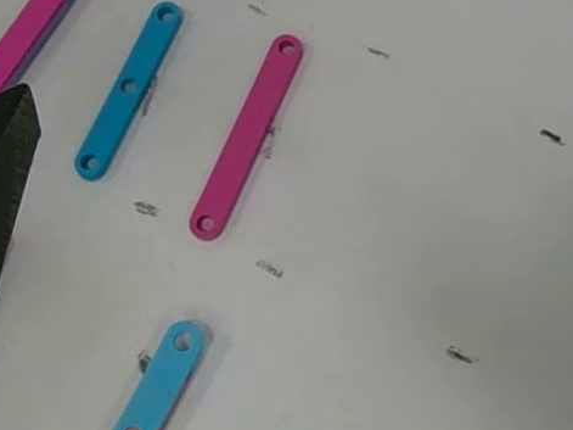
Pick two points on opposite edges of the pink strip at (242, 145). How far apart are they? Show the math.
Actual size ≈ 12.8 cm
Endpoints: (200, 237), (294, 36)
Size in the image = √((294 − 200)² + (237 − 36)²) = 222 px
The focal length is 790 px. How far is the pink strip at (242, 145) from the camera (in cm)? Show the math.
Depth = focal length × actual size ÷ size in the image = 790 × 12.8 ÷ 222 = 45.5 cm
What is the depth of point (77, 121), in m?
0.463
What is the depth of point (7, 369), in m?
0.409
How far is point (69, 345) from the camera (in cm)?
41.0
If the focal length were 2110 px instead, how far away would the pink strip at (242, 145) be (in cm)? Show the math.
Depth = focal length × actual size ÷ size in the image = 2110 × 12.8 ÷ 222 = 121.7 cm
